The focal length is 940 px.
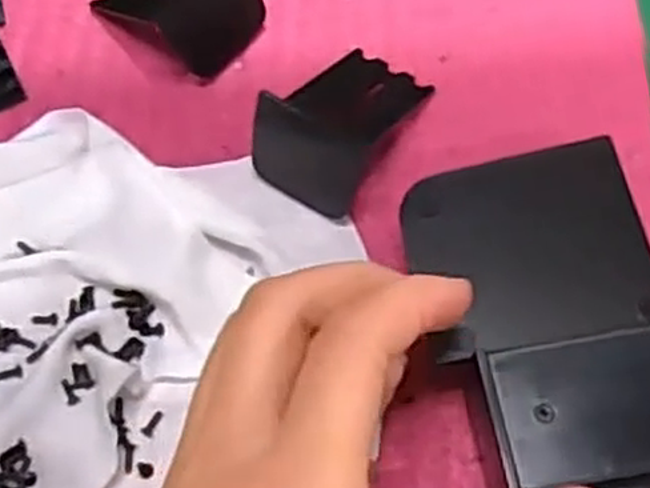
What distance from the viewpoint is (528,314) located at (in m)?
0.27

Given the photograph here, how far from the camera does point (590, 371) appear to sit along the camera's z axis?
0.840 feet

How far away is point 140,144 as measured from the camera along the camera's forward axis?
32.2 cm

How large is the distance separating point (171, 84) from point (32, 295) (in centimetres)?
8.8

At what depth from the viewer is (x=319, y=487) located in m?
0.20

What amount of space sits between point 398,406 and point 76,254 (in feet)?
0.36

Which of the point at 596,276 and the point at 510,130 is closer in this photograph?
the point at 596,276

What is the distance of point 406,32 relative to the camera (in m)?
0.34

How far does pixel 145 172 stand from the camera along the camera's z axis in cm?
30.6

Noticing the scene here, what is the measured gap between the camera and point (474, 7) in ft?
1.11

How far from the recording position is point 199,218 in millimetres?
300

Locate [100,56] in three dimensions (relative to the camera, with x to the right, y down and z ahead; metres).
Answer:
(-0.082, -0.069, 0.343)

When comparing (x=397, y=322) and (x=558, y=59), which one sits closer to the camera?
(x=397, y=322)

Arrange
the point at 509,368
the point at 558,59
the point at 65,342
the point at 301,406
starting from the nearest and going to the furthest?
the point at 301,406
the point at 509,368
the point at 65,342
the point at 558,59

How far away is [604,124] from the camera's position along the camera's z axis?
1.014 feet

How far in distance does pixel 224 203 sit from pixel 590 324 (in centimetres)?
11.9

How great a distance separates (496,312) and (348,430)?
0.08m

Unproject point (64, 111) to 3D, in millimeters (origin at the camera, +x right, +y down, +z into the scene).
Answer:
(-90, -46, 326)

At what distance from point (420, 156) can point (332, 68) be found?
45mm

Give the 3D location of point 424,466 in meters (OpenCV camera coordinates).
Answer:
(0.028, 0.063, 0.273)

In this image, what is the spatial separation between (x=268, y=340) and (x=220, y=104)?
13.3cm

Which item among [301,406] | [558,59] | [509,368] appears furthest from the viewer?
[558,59]
